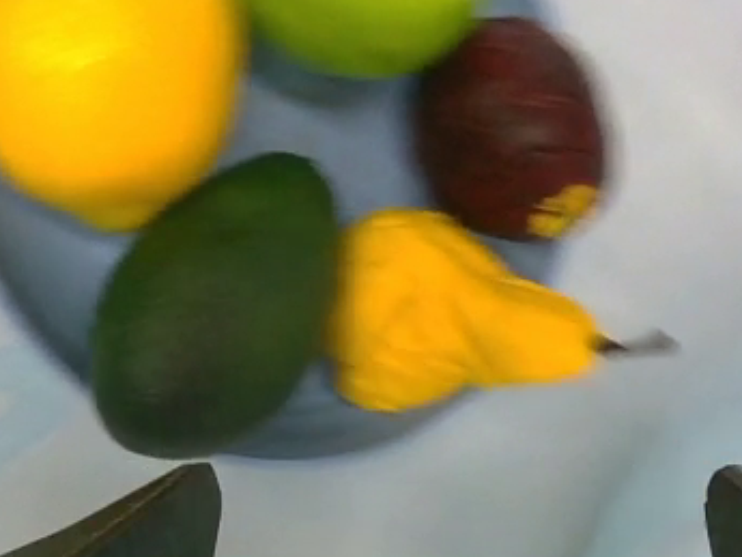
Q1. If the gripper moves 1 inch in the direction it points, is it still short of the pear at 437,315, or not? True or false?
A1. True.

Q2. In the left-right direction, how far is the pear at 437,315 from the fingers, in inches?
A2. Left by 0.2 inches.

